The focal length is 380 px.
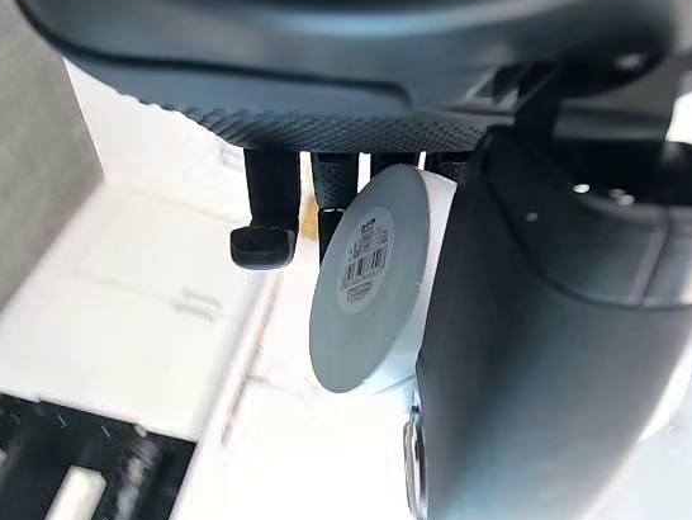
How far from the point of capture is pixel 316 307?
116mm

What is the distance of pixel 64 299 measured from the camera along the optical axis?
128.5 cm

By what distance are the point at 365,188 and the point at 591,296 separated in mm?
81

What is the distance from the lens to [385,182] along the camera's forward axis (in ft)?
0.334

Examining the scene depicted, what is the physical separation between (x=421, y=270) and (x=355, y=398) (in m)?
0.034

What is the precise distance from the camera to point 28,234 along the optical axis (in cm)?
126.5

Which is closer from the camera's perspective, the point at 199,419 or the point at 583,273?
the point at 583,273

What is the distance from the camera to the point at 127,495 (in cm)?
107.8

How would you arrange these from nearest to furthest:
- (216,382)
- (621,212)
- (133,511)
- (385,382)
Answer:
(621,212) → (385,382) → (133,511) → (216,382)

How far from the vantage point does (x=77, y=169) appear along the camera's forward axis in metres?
1.397

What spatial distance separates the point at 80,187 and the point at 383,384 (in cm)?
169.6

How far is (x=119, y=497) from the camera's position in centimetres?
107.0

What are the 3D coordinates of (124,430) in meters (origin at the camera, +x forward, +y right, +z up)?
(1.151, -0.653, -0.507)

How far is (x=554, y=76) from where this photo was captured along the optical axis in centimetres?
4.6

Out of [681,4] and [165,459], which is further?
[165,459]

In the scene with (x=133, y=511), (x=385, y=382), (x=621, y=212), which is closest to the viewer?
(x=621, y=212)

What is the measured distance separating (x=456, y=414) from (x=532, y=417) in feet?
0.040

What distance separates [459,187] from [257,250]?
87mm

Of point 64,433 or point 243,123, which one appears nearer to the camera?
point 243,123

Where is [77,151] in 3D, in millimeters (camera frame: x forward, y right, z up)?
(1373, -934, 378)

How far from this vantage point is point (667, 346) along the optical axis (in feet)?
0.129

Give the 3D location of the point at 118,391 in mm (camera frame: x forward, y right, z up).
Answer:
(1195, -696, -404)

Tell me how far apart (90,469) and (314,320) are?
1.325 metres
